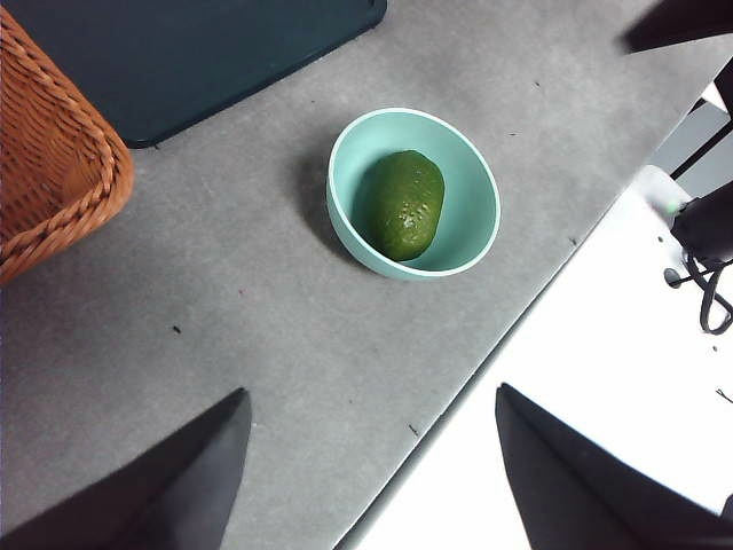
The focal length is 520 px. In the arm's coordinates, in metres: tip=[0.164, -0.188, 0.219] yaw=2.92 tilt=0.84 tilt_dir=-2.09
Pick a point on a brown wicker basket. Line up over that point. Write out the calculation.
Brown wicker basket: pixel (64, 160)
Spot straight below the gripper: (269, 472)
Offset right in the picture: about -0.129 m
Offset up in the picture: about 0.153 m
Picture right, in the arm's axes = (cos(yaw), sin(yaw)) = (cos(2.92), sin(2.92)) = (-0.976, 0.220)
Picture up, in the arm's axes = (-sin(yaw), cos(yaw)) = (-0.220, -0.976)
Move = offset right * picture right + offset up * picture up = -0.129 * (-0.976, 0.220) + 0.153 * (-0.220, -0.976) = (0.092, -0.178) m
Target = tip + move = (0.164, -0.188) + (0.092, -0.178) = (0.256, -0.366) m
Distance to move = sqrt(0.092^2 + (-0.178)^2) = 0.200 m
Lined up before the move (within 0.02 m)? 0.200 >= 0.02, so no
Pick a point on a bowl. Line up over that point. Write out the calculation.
Bowl: pixel (380, 132)
Spot straight below the gripper: (269, 472)
Offset right in the picture: about 0.054 m
Offset up in the picture: about 0.220 m
Picture right, in the arm's axes = (cos(yaw), sin(yaw)) = (cos(2.92), sin(2.92)) = (-0.976, 0.220)
Picture up, in the arm's axes = (-sin(yaw), cos(yaw)) = (-0.220, -0.976)
Move = offset right * picture right + offset up * picture up = 0.054 * (-0.976, 0.220) + 0.220 * (-0.220, -0.976) = (-0.101, -0.203) m
Target = tip + move = (0.164, -0.188) + (-0.101, -0.203) = (0.063, -0.391) m
Distance to move = sqrt((-0.101)^2 + (-0.203)^2) = 0.227 m
Lined up before the move (within 0.02 m)? 0.227 >= 0.02, so no
